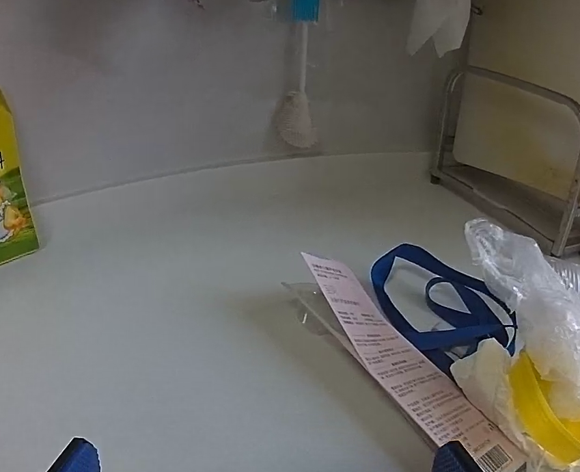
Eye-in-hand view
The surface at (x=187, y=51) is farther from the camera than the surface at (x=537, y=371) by 7.8 inches.
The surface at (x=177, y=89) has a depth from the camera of 15.5 inches.
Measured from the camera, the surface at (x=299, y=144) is 18.0 inches away.
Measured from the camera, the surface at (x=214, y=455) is 7.3 inches away.
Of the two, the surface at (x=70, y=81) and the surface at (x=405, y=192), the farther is the surface at (x=405, y=192).
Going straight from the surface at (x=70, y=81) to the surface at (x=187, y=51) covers 4.6 inches.
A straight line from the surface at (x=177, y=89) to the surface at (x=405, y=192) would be 11.3 inches long.
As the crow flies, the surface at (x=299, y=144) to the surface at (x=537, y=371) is 13.5 inches.
